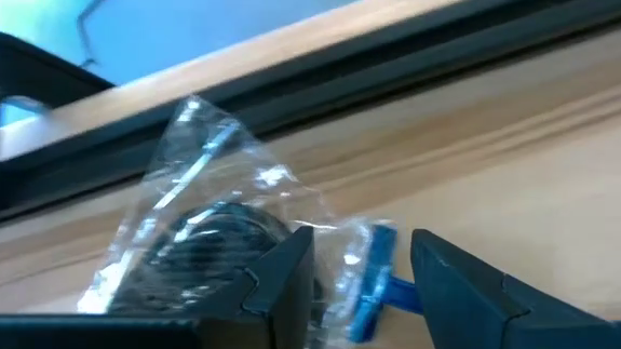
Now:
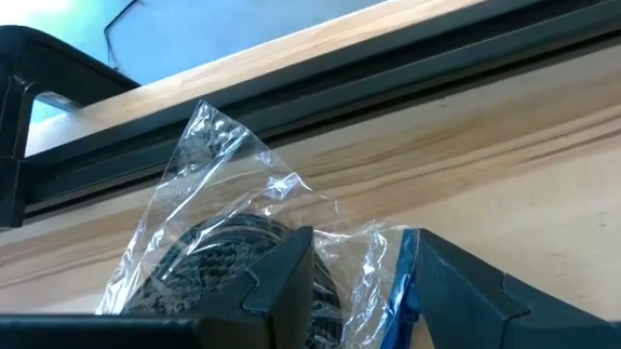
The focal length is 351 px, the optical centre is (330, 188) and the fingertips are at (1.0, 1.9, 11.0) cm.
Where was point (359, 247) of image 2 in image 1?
[342, 238]
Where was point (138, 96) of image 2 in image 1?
[115, 97]
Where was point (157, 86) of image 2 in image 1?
[133, 87]
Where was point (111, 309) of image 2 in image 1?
[97, 301]
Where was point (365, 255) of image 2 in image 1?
[347, 246]
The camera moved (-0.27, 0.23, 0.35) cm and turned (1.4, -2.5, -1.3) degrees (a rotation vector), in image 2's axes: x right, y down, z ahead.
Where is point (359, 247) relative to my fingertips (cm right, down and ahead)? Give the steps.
Match in image 1: (342, 238)
Lens distortion: small
With the camera's turn undone = (342, 238) rotated by (-1.4, 2.5, 1.3) degrees = (356, 247)
Shift in x = 356 - 359 = -3 px, too small to triangulate
Estimated depth ≈ 12.1 cm
Right of the camera = (x - centre x) * depth / focal length = (359 - 330) * 12.1 / 351 = 1.0 cm
Down from the camera = (y - centre y) * depth / focal length = (247 - 188) * 12.1 / 351 = 2.0 cm
Offset = (right, down, depth) - fingertips = (1.0, 2.0, 12.1) - (1.0, 1.9, 11.0) = (0.0, 0.1, 1.1) cm
Between the fingers? maybe
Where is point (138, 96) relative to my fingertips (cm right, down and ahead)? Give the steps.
Match in image 1: (115, 97)
Lens distortion: small
With the camera's turn undone = (115, 97) rotated by (-1.4, 2.5, 1.3) degrees = (139, 104)
Shift in y = 104 - 96 = 8 px, too small to triangulate
Estimated depth ≈ 14.0 cm
Right of the camera = (x - centre x) * depth / focal length = (138 - 330) * 14.0 / 351 = -7.7 cm
Down from the camera = (y - centre y) * depth / focal length = (96 - 188) * 14.0 / 351 = -3.7 cm
Offset = (right, down, depth) - fingertips = (-7.7, -3.7, 14.0) - (1.0, 1.9, 11.0) = (-8.7, -5.6, 3.0) cm
Between the fingers? no
